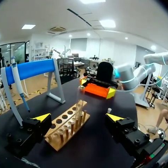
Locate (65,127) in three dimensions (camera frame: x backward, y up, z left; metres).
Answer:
(-0.273, -0.187, 0.076)

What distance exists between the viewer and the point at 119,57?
14.571 feet

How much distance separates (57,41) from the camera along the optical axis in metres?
4.706

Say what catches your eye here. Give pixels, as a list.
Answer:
- tube [80,99]

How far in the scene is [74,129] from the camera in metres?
0.268

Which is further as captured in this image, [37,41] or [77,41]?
[77,41]

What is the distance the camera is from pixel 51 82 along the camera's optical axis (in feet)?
8.651

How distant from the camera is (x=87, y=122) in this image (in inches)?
12.93

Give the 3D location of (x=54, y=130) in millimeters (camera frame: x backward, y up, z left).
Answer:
(-184, -143, 89)

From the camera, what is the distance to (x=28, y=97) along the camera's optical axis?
152.7cm

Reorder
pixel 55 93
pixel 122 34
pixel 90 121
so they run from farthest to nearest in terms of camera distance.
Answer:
1. pixel 122 34
2. pixel 55 93
3. pixel 90 121

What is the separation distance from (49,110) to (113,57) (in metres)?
5.219

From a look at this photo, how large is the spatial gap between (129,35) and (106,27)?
1.206m

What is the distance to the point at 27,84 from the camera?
2.239 m

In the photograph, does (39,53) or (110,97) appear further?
(39,53)

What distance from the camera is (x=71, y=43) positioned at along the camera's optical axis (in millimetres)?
5769

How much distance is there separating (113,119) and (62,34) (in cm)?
520.7

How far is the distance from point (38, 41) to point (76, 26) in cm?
247.8
